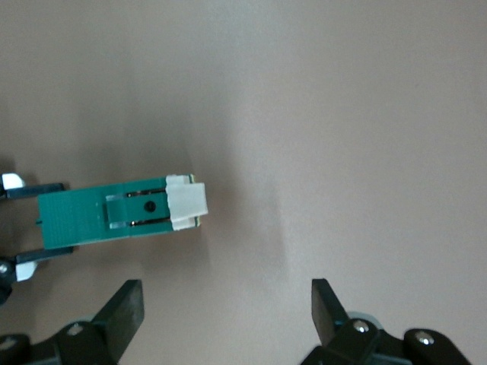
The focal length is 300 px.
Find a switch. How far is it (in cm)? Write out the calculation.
Pixel: (99, 213)
Endpoints: (118, 183), (126, 237)
Apparent size = √((126 − 118)² + (237 − 183)²) = 55 px
Actual size ≈ 4.2 cm
Distance from the camera = focal length × actual size / apparent size = 300 × 4.2 / 55 = 22.9 cm
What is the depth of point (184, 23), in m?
0.27
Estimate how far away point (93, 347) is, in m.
0.10
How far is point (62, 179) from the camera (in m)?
0.26
